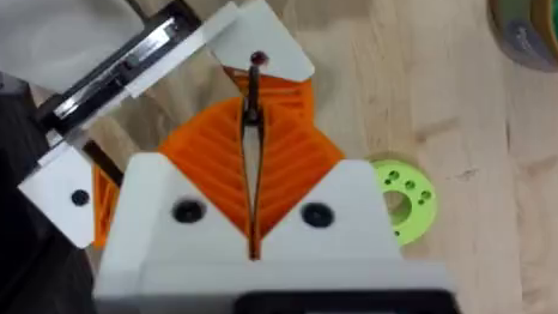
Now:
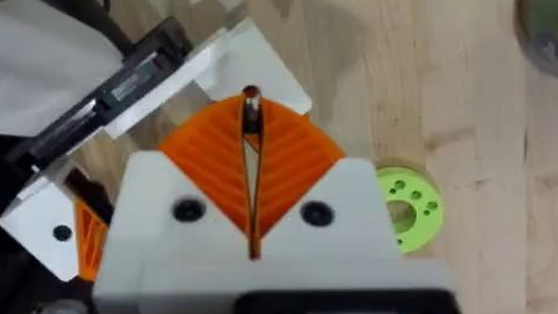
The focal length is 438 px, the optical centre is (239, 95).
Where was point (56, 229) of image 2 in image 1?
[75, 194]
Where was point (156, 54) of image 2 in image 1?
[173, 19]
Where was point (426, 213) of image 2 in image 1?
[421, 203]
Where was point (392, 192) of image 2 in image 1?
[387, 183]
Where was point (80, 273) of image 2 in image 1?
[95, 240]
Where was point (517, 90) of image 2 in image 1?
[496, 81]
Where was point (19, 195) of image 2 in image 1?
[40, 161]
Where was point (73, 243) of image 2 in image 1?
[90, 209]
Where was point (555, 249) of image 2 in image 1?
[544, 237]
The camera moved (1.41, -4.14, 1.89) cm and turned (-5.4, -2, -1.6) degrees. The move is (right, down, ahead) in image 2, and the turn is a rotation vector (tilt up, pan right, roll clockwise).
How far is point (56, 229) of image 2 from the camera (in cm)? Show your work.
Same point in image 1: (75, 194)
Lens distortion: small
Corrected for the turn = (75, 194) rotated by (5.4, 2, 1.6) degrees = (93, 146)
Parallax in y = 146 - 229 = -83 px
Pixels from centre = 146 - 95 = 51 px
Depth = (focal length × move down - pixels from centre × move ahead) / parallax = (438 × (-4.14) - 51 × 1.89) / (-83) = (-1813.32 - 96.39) / (-83) = -1909.71 / (-83) = 23.0 cm
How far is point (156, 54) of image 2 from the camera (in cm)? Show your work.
Same point in image 1: (173, 19)
Lens distortion: small
Corrected for the turn = (173, 19) rotated by (5.4, 2, 1.6) degrees = (190, -26)
Parallax in y = -26 - 54 = -80 px
Pixels from centre = -26 - 95 = -121 px
Depth = (focal length × move down - pixels from centre × move ahead) / parallax = (438 × (-4.14) - (-121) × 1.89) / (-80) = (-1813.32 - (-228.69)) / (-80) = -1584.63 / (-80) = 19.8 cm
